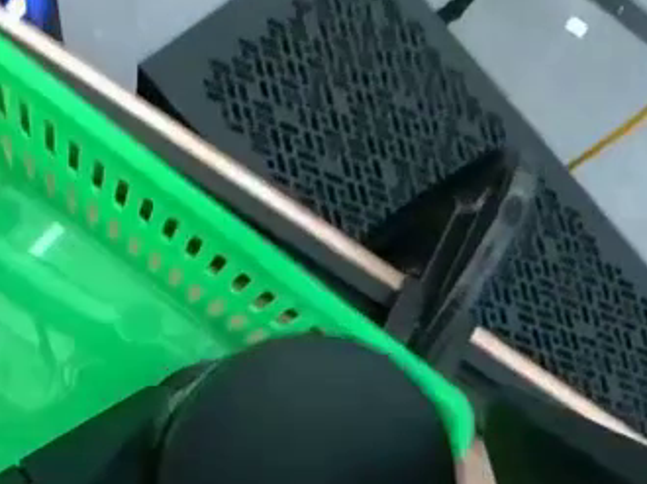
- What's the spacing between the jaw tips and the black roll seen at column 302, row 465?
a) 13 millimetres b) 25 millimetres c) 98 millimetres d) 49 millimetres
- b
